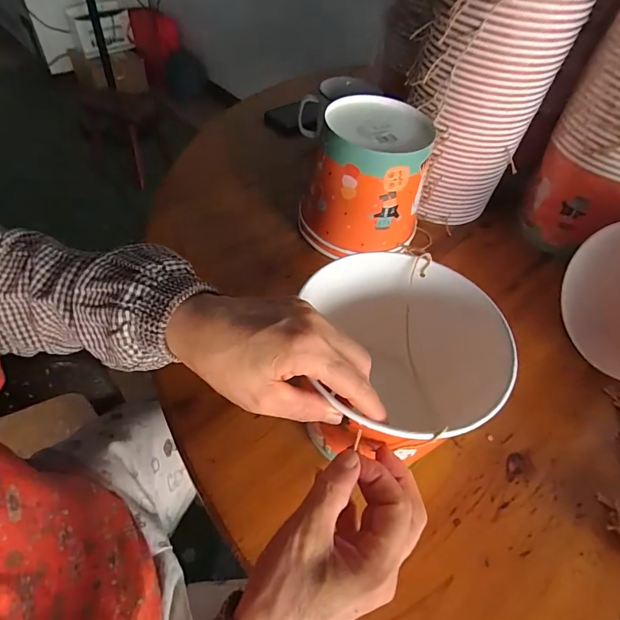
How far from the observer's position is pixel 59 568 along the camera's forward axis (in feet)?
0.94

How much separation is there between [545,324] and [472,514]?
9.61 inches

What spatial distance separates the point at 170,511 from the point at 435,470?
37.3cm

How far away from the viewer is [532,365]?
16.99 inches

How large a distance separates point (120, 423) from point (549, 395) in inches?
21.19

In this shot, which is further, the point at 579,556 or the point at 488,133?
the point at 488,133

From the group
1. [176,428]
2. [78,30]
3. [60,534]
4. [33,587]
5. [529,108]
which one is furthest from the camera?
[78,30]

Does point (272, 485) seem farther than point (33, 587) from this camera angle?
Yes

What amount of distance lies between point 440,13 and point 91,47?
8.149ft

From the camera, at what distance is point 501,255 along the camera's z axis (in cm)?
54.4

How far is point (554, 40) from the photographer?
431mm

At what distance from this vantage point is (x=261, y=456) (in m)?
0.36

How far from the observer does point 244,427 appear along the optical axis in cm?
37.0

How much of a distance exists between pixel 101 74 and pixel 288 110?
210.8cm

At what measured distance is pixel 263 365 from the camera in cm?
21.8

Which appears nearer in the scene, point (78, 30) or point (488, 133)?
point (488, 133)

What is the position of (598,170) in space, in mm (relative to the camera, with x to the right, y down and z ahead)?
(343, -165, 471)

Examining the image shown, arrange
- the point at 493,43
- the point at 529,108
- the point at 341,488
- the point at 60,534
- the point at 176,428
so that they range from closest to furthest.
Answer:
the point at 341,488 → the point at 60,534 → the point at 176,428 → the point at 493,43 → the point at 529,108

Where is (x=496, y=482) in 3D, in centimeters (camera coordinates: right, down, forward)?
(17.0, 15.7, 36.0)

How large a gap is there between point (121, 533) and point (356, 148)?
0.45m

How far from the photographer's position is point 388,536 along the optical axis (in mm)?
215

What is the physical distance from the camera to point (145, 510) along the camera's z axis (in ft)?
1.61

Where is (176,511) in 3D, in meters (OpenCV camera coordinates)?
(-0.184, 0.279, 0.549)
